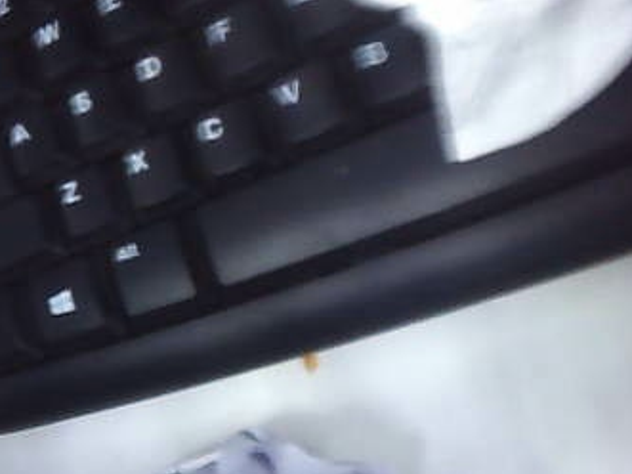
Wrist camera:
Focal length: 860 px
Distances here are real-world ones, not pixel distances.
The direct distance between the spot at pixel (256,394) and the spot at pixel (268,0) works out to 8 cm.
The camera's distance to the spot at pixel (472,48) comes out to 14 cm.
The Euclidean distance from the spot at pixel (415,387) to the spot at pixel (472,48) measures 7 cm.
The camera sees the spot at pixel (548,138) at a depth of 16 cm.
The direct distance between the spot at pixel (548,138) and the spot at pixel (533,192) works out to 1 cm.
